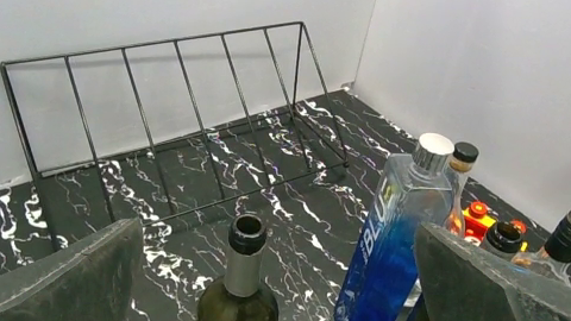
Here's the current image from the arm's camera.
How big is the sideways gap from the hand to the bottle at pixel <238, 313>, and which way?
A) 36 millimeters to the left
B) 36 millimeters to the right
A
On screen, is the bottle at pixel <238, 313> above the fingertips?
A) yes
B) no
B
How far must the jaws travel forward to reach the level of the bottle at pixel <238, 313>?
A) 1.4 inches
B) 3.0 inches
B
